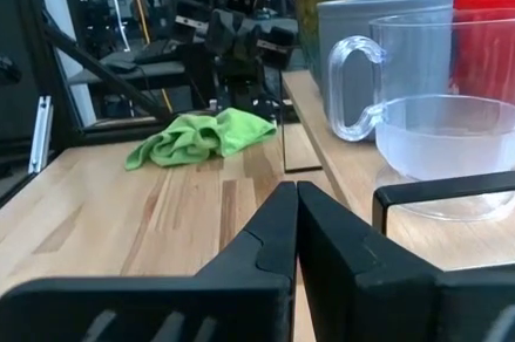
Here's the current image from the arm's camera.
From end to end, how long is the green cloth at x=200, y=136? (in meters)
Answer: 0.255 meters.
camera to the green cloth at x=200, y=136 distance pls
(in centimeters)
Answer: 66.4 centimeters.
